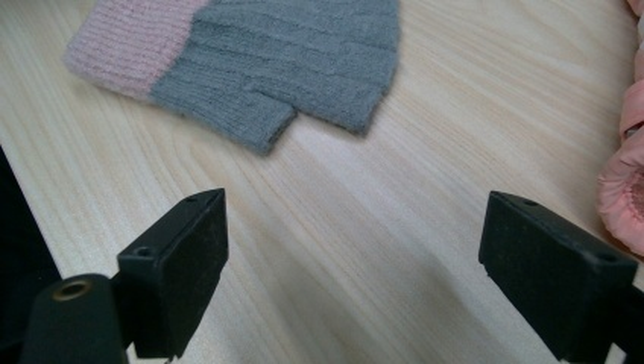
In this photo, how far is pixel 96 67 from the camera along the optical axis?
0.537 feet

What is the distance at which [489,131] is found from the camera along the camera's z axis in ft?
0.478

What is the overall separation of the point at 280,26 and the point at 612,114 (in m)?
0.160

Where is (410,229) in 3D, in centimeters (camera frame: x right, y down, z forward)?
(3.5, 1.9, 12.8)

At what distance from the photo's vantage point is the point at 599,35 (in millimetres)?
167

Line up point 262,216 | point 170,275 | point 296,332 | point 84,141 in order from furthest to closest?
point 84,141, point 262,216, point 296,332, point 170,275

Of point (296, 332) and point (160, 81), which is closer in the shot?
point (296, 332)

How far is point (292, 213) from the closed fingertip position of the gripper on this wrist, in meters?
0.030

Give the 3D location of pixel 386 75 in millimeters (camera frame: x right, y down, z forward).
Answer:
(31, -51, 157)

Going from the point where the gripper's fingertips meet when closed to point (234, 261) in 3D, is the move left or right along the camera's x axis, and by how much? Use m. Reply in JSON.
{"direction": "left", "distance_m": 0.042}

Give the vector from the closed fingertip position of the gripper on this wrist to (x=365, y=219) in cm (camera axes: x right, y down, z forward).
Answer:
(0.8, 0.8, 1.8)

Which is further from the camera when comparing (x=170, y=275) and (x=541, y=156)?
(x=541, y=156)

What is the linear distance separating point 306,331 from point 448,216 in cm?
6.9

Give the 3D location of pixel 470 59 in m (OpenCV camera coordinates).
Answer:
(0.075, -0.061, 0.165)

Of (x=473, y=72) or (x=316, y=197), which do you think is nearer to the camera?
(x=316, y=197)

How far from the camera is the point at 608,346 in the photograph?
0.203 feet

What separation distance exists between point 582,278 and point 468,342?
0.060 m

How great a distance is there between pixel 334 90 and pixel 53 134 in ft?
0.449

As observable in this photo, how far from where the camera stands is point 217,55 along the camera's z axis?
0.163 meters

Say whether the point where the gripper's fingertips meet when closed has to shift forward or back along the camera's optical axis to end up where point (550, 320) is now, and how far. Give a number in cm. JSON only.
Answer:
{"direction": "back", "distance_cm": 4.4}

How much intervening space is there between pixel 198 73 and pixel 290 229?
0.091 metres

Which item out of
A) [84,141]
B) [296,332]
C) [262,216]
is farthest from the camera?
[84,141]

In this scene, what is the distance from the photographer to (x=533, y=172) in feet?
0.446

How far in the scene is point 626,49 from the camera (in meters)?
0.162

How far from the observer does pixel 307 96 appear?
152 millimetres

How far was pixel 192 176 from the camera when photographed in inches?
5.65
